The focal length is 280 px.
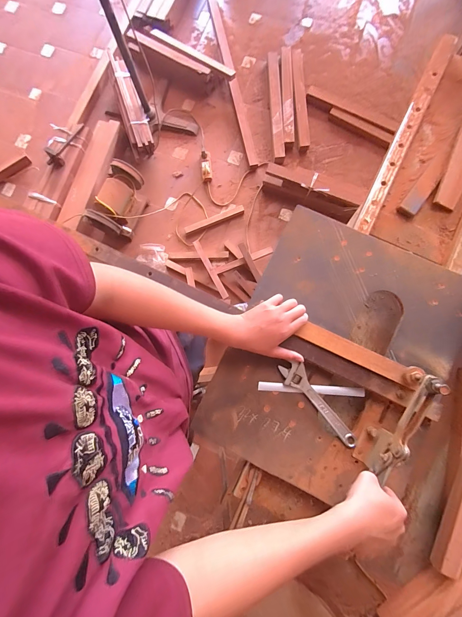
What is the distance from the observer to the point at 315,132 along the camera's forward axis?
1.57m

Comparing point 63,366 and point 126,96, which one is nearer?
point 63,366

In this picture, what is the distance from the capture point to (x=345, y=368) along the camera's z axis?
1.683ft

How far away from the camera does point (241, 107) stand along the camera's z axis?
5.194ft

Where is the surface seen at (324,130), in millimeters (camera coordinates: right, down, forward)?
(532, -1004, 1580)

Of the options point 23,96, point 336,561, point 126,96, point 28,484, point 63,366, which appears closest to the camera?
point 28,484

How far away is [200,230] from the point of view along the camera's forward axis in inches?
57.86

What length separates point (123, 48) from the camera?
132.8 cm

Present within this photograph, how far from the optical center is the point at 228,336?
46.8 centimetres

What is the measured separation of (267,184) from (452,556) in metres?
1.47

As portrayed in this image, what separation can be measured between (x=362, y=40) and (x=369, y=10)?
0.24m

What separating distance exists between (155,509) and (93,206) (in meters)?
1.36

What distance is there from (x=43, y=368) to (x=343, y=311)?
0.50 meters

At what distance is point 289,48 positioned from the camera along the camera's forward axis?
5.501ft

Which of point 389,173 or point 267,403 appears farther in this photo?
point 389,173

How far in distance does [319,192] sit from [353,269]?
0.97m

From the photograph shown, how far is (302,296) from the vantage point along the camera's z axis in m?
0.56

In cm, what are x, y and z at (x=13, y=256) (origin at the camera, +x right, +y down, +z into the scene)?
(-17.7, -4.2, 22.6)

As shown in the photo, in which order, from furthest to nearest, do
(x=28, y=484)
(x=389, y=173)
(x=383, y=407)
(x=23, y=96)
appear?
(x=23, y=96) → (x=389, y=173) → (x=383, y=407) → (x=28, y=484)

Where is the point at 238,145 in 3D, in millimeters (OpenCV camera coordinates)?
(41, -916, 1575)

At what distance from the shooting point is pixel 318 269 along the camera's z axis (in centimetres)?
57.3

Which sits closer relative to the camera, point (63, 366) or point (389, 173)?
point (63, 366)

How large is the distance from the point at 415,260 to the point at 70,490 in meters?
0.65
